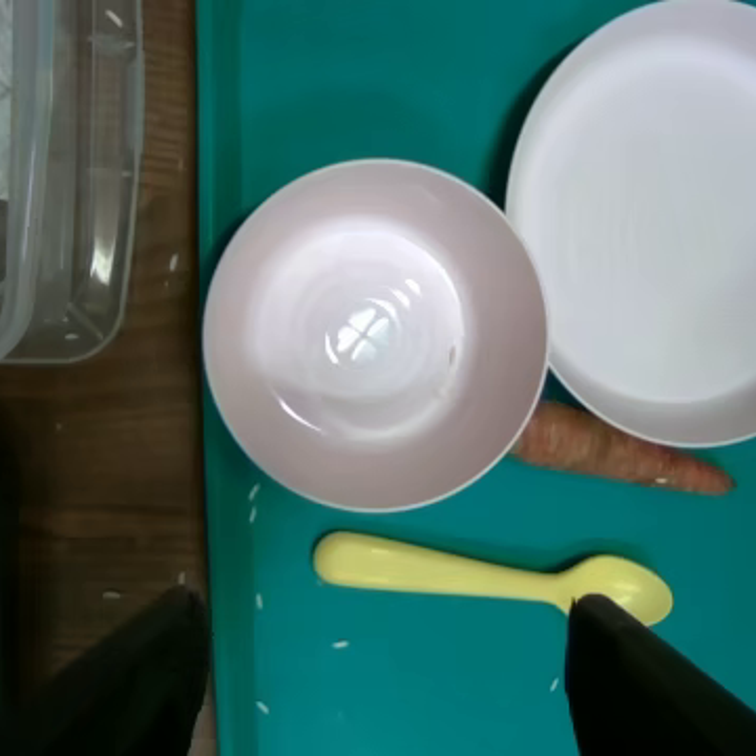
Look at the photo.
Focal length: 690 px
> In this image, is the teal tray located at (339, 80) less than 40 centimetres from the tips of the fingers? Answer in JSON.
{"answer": true}
